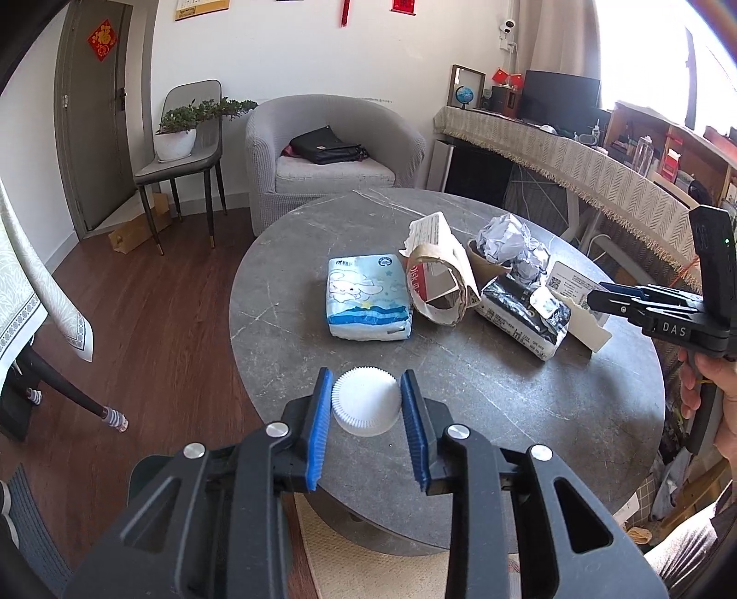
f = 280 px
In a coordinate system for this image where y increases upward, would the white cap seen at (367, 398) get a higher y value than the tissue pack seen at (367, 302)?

No.

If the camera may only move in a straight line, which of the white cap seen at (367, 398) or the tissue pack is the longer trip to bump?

The tissue pack.

